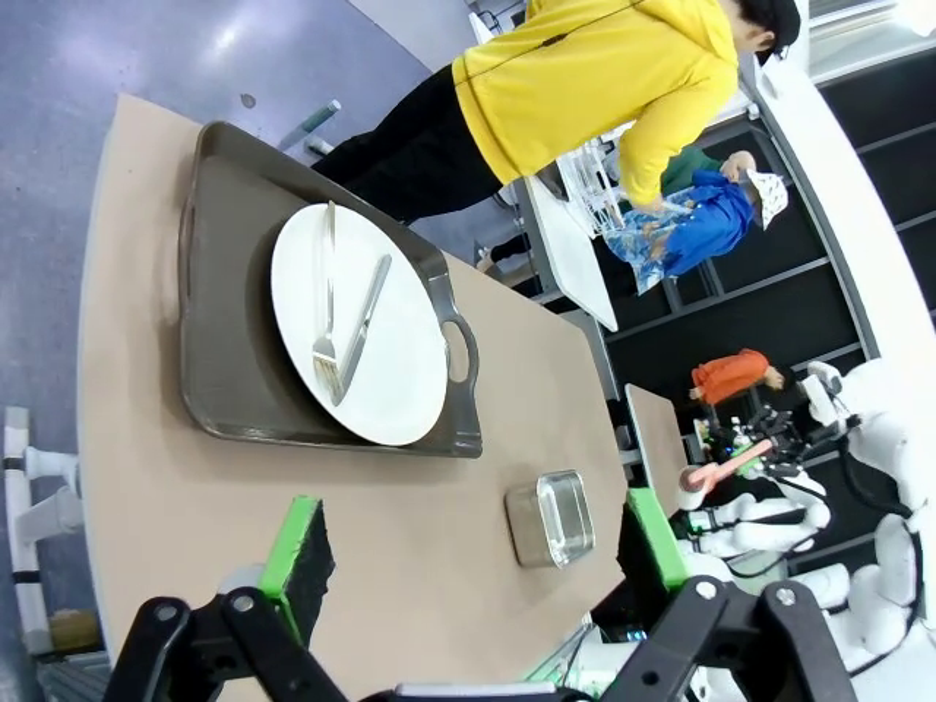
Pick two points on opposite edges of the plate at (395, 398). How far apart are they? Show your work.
Real span ≈ 25.1 cm
Opposite edges: (301, 211), (416, 441)
Span in pixels = √((416 - 301)² + (441 - 211)²) = 257 px
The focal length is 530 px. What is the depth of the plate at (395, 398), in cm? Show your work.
Depth = focal length · real span / span in pixels = 530 · 25.1 / 257 = 51.8 cm
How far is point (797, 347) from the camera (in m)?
3.684
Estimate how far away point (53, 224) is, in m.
1.010
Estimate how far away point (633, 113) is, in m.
0.997
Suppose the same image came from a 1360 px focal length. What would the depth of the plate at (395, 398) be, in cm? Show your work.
Depth = focal length · real span / span in pixels = 1360 · 25.1 / 257 = 132.8 cm
